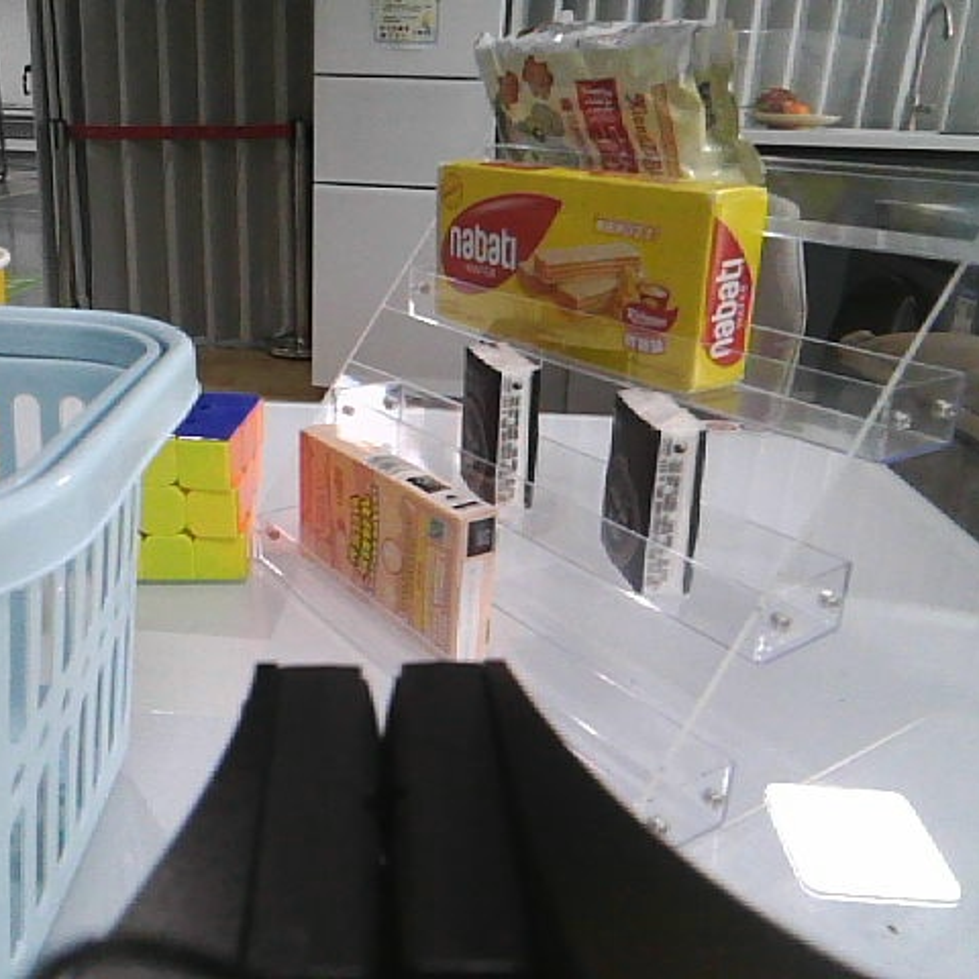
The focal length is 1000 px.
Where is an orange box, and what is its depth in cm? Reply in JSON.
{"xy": [616, 274], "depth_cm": 48.3}
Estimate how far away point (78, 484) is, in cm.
24.1
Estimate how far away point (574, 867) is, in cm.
7.6
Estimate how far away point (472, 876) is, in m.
0.080
